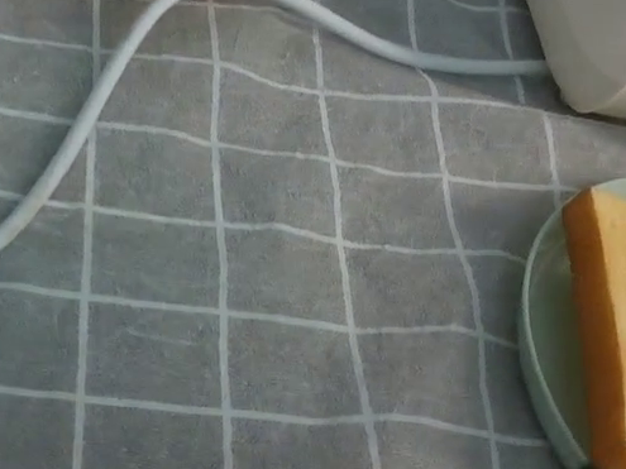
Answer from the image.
Question: Which one is more distant from the lens: the surface at x=292, y=52 or the surface at x=104, y=156?
Answer: The surface at x=292, y=52

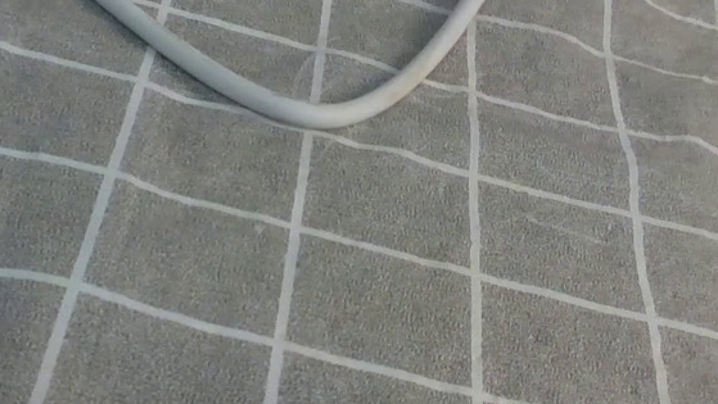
Question: Which one is more distant from the lens: the surface at x=527, y=350 or the surface at x=72, y=362?
Answer: The surface at x=527, y=350

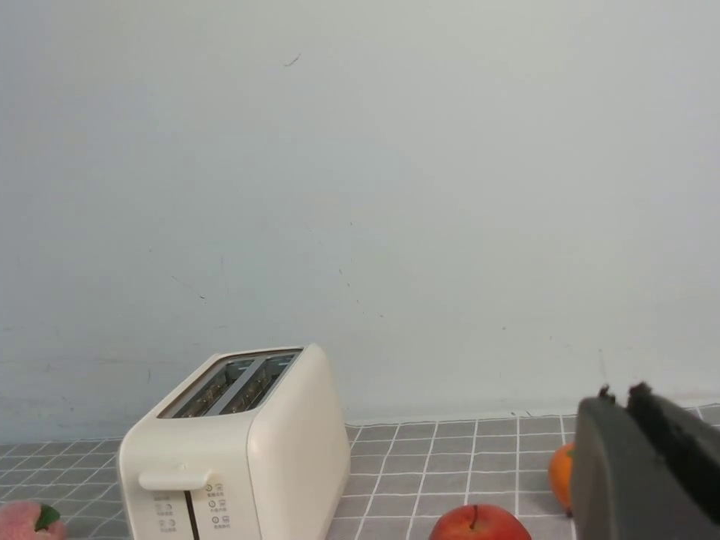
Question: Which one is more distant from the lens: the toaster at x=235, y=449 or the surface at x=600, y=230?
Answer: The surface at x=600, y=230

